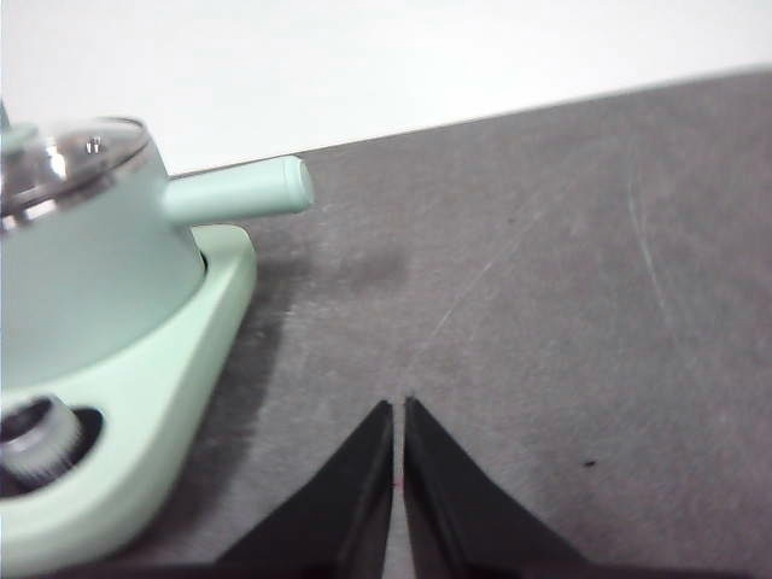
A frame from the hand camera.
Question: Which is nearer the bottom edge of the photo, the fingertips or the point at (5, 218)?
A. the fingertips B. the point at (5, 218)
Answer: A.

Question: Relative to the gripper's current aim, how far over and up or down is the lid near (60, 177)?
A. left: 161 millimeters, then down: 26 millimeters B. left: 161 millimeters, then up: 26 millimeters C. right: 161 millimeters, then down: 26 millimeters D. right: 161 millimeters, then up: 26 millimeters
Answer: B.

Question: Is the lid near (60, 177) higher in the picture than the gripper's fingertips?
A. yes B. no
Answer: A.

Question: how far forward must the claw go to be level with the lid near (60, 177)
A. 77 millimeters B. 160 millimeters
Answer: B.

